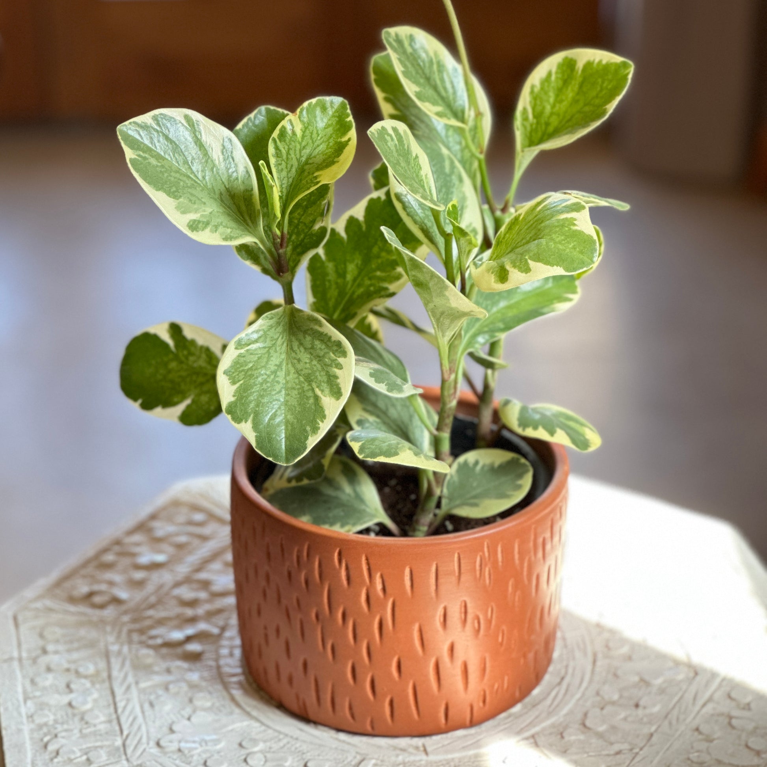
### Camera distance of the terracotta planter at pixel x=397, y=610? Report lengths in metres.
0.641 m

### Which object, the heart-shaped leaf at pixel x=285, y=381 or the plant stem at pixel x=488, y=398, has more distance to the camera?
the plant stem

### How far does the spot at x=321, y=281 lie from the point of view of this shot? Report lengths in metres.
0.668 m

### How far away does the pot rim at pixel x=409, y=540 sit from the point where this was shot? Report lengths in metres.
0.630 m

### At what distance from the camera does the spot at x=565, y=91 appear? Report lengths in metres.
0.656 m

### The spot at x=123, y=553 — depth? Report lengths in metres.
0.824 m

